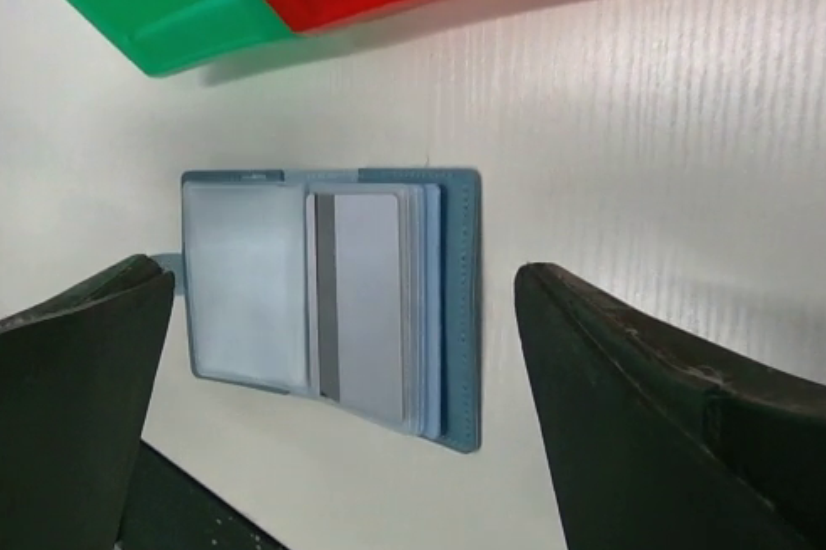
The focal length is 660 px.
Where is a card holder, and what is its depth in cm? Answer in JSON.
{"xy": [258, 288], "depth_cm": 31.3}
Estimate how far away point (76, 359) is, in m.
0.099
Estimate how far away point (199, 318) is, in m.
0.337
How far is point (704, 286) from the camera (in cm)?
18.2
